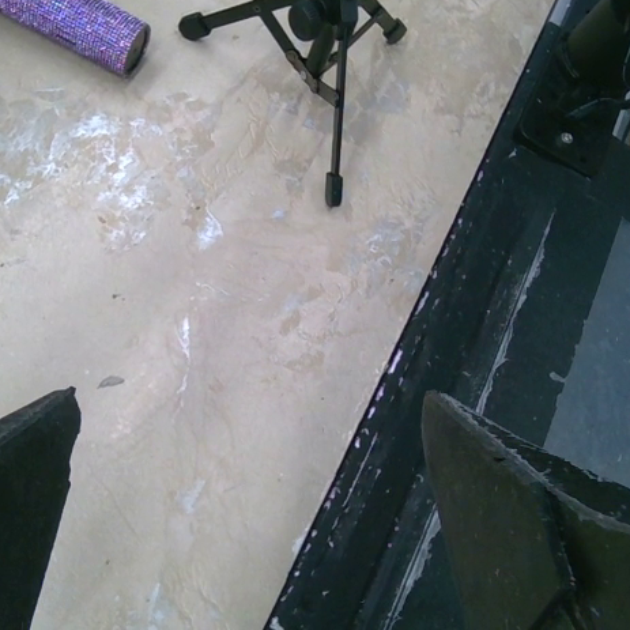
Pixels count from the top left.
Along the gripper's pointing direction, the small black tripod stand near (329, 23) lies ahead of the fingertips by 0.279 m.
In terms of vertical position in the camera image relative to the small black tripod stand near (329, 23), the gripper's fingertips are further down.
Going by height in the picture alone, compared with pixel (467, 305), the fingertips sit lower.
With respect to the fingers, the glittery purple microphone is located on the left.
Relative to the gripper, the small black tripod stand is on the right.
